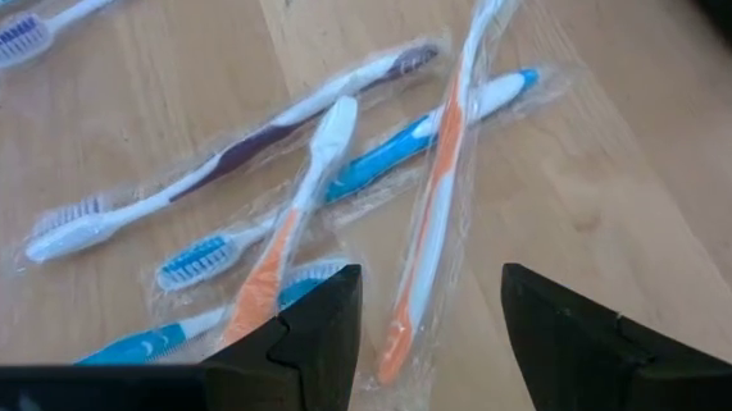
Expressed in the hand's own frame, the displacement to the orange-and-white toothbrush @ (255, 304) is 5.6 cm to the left, 2.3 cm down and 2.4 cm forward.
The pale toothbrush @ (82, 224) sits 14.2 cm from the gripper's fingertips.
